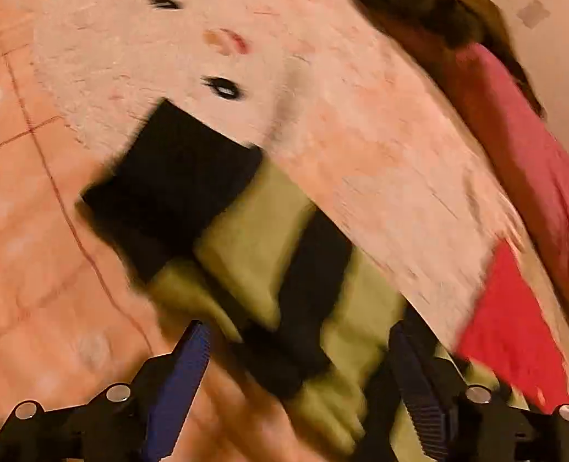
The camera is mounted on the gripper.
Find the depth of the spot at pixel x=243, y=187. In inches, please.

5.6 inches.

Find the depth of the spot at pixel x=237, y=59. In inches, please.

10.4 inches.

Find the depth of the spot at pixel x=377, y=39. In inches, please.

22.4 inches.

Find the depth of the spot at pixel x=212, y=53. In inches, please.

9.7 inches.

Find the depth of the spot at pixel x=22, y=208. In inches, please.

4.7 inches.

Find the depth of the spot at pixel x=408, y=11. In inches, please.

25.2 inches.

